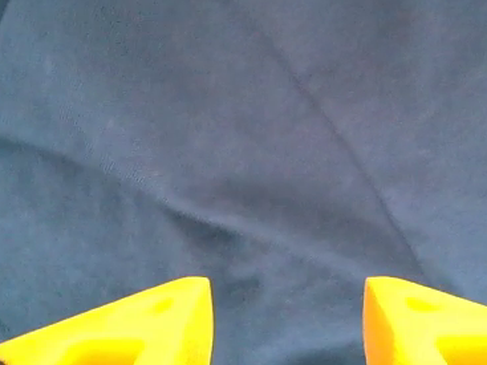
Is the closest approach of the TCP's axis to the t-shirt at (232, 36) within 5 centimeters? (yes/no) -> yes
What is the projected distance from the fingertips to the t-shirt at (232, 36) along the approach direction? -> 0.076 meters
